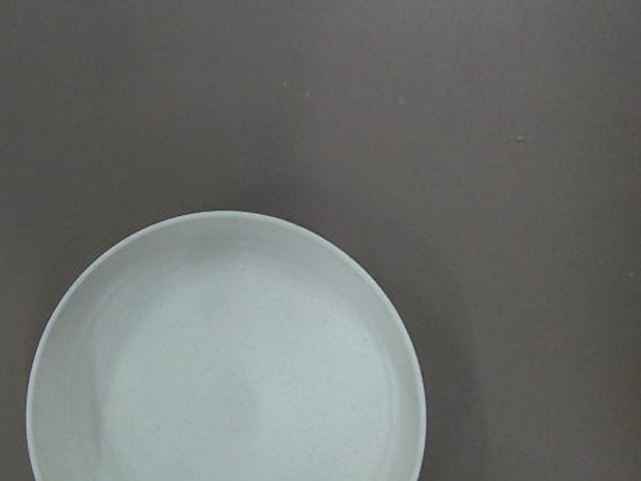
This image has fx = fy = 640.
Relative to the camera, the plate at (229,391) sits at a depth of 0.344 meters.
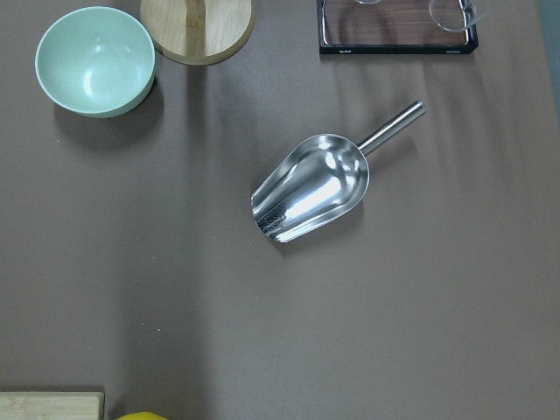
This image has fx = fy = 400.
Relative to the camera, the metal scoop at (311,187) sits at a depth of 0.481 meters.
